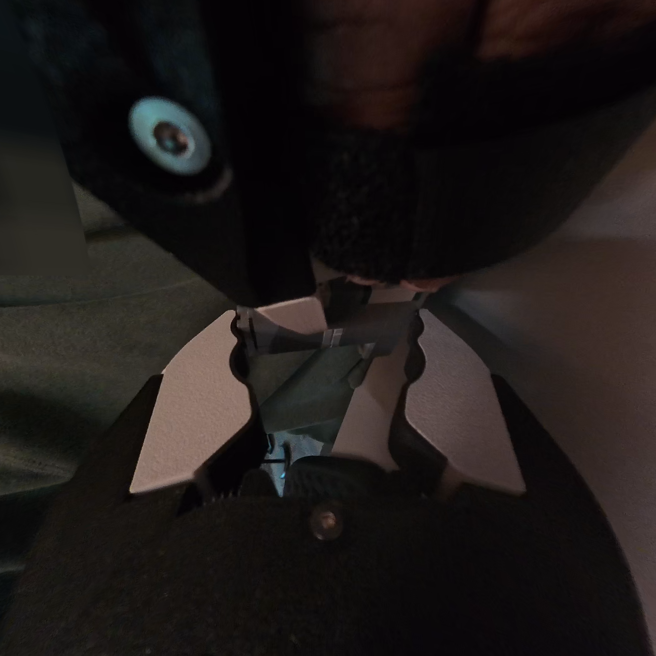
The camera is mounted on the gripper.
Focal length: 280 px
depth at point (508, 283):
0.14 meters
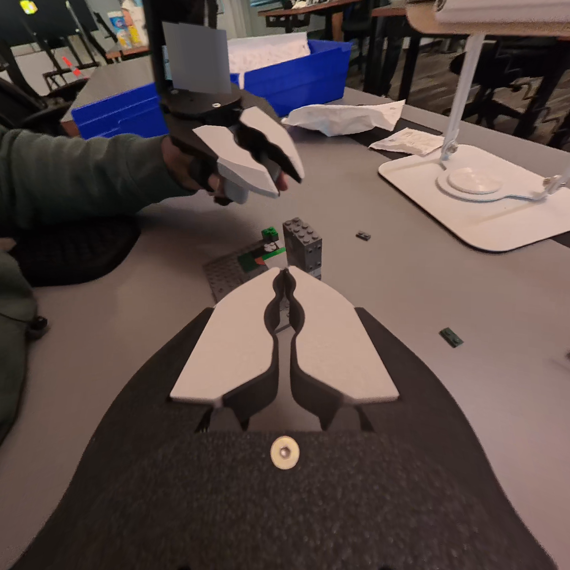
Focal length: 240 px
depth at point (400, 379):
0.07 meters
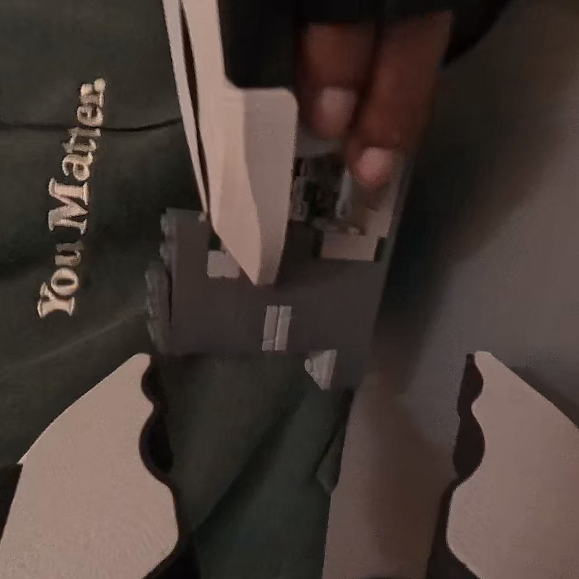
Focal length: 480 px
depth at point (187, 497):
0.22 meters
